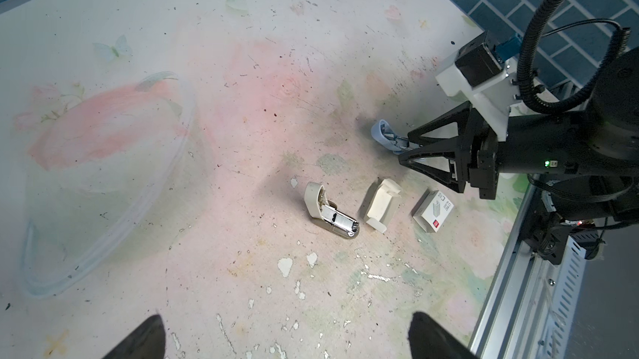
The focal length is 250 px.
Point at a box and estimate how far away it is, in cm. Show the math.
Pixel: (432, 212)
Edges: (422, 227), (444, 195)
Size in pixels = √((444 − 422)² + (227 − 195)²) = 39 px
True size ≈ 5.7 cm
Depth = focal length × true size / size in pixels = 250 × 5.7 / 39 = 36.5 cm
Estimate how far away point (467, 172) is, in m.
0.270
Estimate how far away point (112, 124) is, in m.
0.304
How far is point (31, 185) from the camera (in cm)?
26.7
